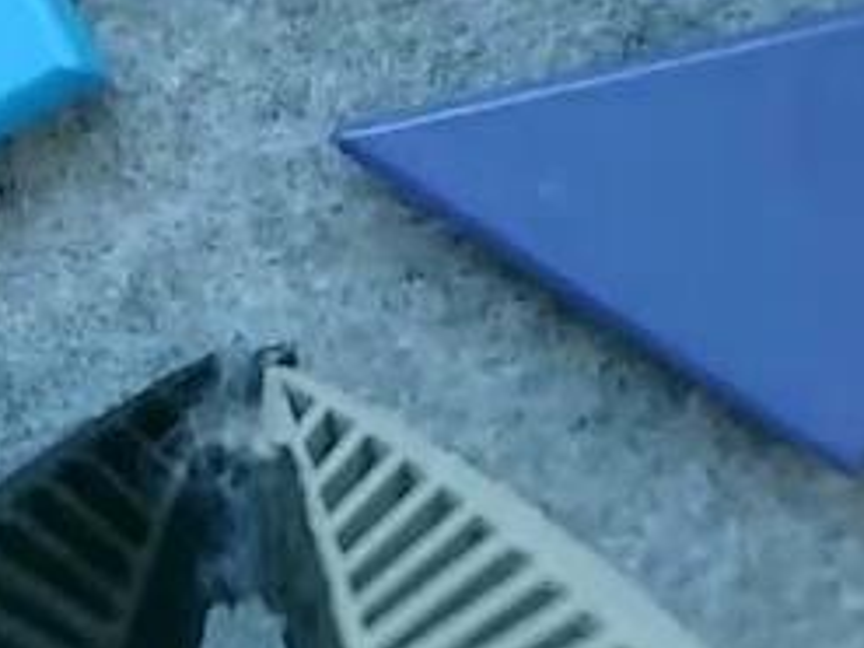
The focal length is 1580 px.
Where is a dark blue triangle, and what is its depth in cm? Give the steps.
Location: (785, 204)
Edge pixels: (763, 33), (861, 463)
Span in pixels = √((861 − 763)² + (463 − 33)²) = 441 px
Actual span ≈ 3.3 cm
Distance from the camera = focal length × actual span / span in pixels = 1580 × 3.3 / 441 = 11.8 cm
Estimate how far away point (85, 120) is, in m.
0.138
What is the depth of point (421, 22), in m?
0.134
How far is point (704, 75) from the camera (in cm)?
12.1
